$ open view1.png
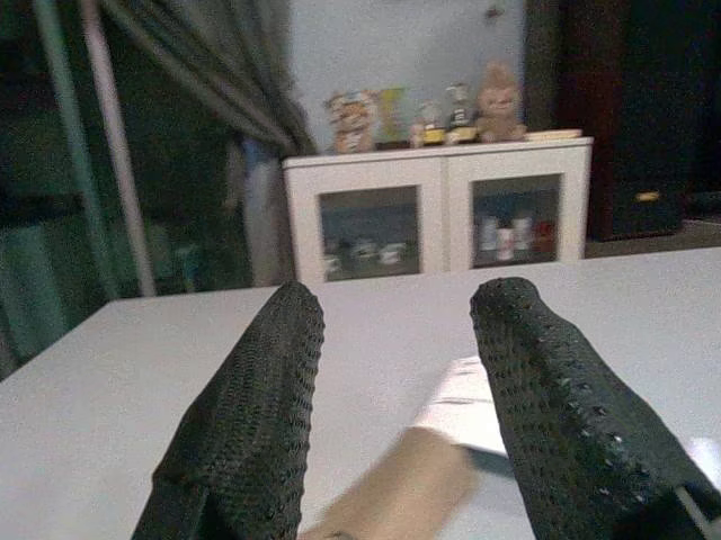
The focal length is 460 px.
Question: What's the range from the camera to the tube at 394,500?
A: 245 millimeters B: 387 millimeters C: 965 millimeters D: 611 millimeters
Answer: A

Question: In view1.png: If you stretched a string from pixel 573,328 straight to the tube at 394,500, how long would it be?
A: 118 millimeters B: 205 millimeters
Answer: B

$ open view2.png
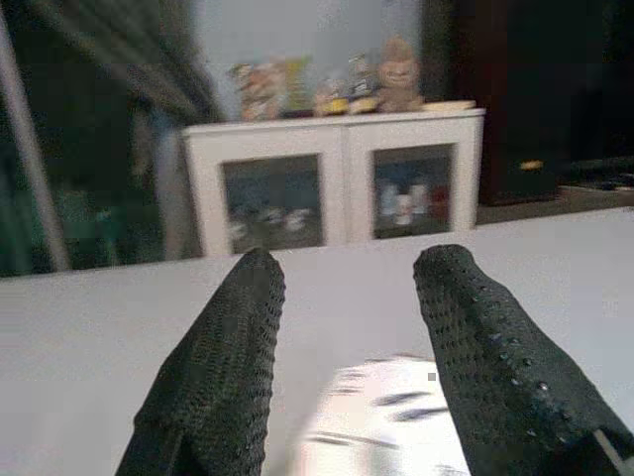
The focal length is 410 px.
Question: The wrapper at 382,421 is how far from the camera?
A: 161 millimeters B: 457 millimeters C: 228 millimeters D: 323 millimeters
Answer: C

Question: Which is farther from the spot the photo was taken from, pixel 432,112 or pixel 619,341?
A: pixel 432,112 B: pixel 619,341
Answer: A

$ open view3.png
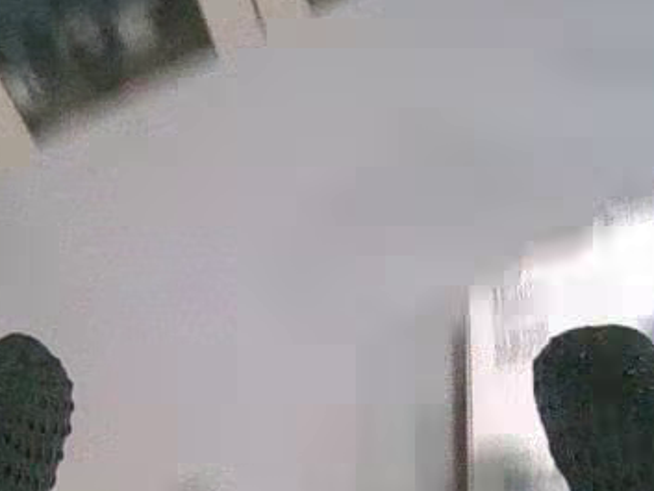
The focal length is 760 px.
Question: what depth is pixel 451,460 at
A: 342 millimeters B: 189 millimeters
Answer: B

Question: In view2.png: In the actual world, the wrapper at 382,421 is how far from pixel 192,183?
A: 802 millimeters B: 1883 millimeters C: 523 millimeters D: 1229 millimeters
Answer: A

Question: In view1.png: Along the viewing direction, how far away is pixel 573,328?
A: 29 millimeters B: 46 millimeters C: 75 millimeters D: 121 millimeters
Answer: C

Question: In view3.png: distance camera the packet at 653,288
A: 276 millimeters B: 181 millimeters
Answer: B

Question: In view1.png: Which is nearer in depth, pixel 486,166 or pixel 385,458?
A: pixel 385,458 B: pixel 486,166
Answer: A

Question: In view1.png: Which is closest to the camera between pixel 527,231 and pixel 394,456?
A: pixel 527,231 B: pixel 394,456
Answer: B

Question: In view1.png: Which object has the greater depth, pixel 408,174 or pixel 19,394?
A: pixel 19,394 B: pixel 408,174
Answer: B

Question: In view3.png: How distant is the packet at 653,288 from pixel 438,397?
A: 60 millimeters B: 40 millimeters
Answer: A

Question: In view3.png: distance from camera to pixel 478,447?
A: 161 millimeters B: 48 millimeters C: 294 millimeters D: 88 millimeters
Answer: A

